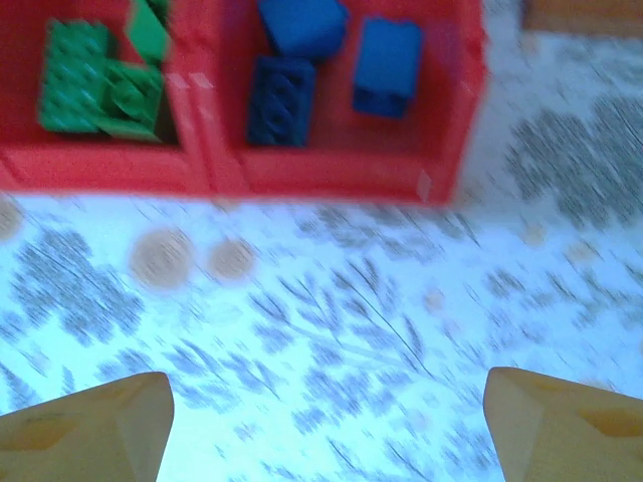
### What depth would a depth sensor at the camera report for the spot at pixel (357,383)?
22.2 cm

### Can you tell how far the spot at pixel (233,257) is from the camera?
23.2 cm

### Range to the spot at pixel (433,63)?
20.5 cm

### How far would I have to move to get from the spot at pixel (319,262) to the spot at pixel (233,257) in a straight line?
5.1 cm

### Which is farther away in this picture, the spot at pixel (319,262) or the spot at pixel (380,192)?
the spot at pixel (319,262)

